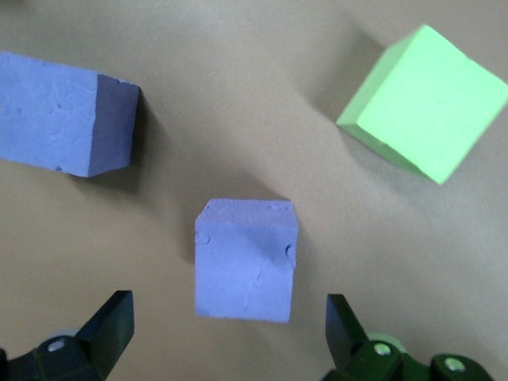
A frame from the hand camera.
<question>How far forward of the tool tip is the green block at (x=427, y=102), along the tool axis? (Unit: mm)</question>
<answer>Looking down the gripper's axis, the fingertips are behind the green block at (x=427, y=102) by 17mm.</answer>
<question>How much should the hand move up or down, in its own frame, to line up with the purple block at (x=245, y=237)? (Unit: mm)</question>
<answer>The up/down move of the end effector in its own frame that lines it up with the purple block at (x=245, y=237) is 31mm up.</answer>
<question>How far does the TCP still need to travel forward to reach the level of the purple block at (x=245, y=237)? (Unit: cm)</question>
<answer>The axial distance from the jaws to the purple block at (x=245, y=237) is 2.8cm.</answer>
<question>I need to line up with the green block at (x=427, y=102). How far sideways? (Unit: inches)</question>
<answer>With respect to the gripper tips, the lateral displacement of the green block at (x=427, y=102) is 4.0in to the right.</answer>
